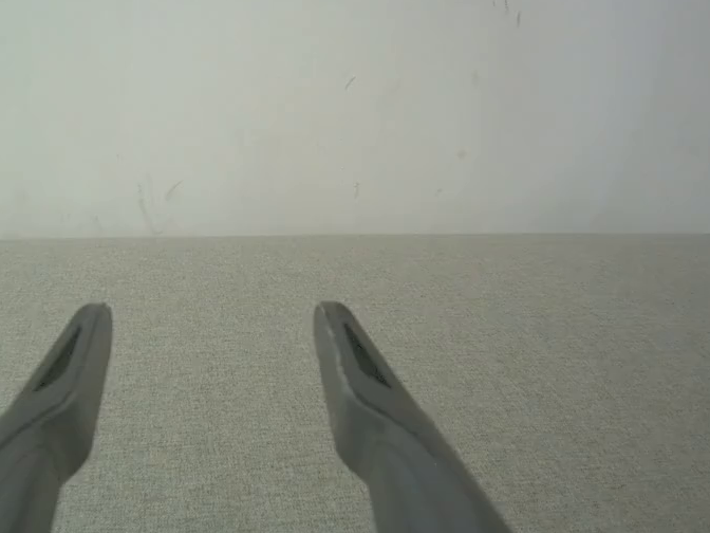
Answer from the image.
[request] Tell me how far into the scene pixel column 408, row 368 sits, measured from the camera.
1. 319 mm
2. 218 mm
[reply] 1.
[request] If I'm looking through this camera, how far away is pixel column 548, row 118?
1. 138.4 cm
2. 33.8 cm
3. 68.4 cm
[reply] 3.
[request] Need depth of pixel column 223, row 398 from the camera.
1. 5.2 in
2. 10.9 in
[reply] 2.
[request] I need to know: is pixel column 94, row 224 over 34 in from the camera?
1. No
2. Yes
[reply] 1.
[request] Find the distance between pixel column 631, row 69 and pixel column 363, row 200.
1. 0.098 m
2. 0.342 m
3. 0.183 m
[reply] 2.
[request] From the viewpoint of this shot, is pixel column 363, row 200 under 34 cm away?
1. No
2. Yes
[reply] 1.
